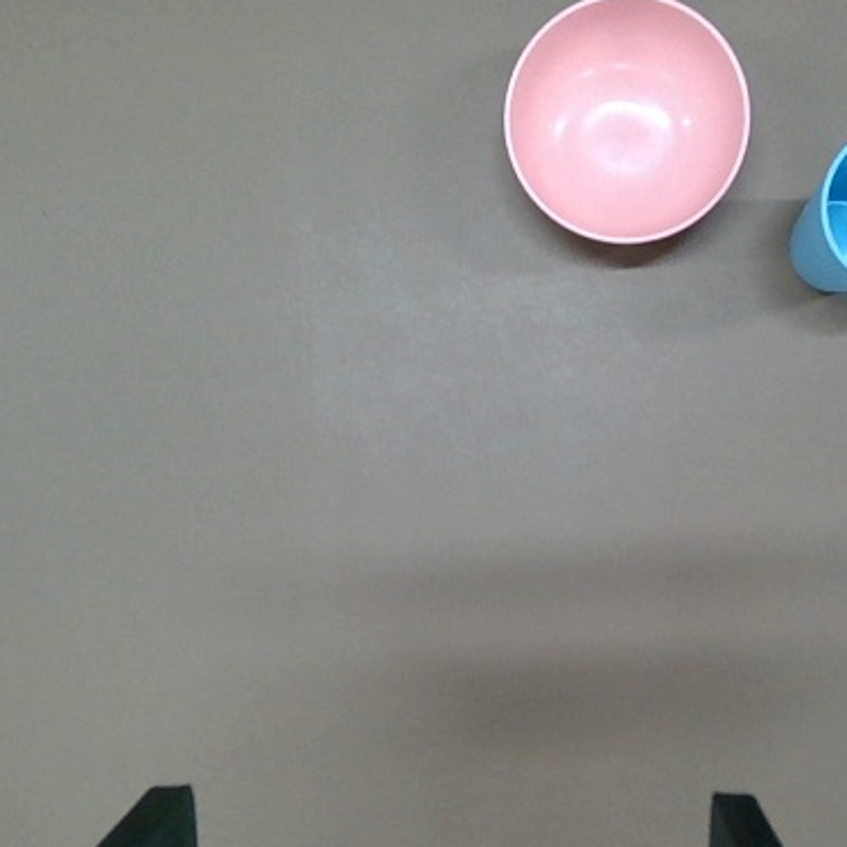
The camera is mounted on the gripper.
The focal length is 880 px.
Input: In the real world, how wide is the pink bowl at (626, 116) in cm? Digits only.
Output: 13.4
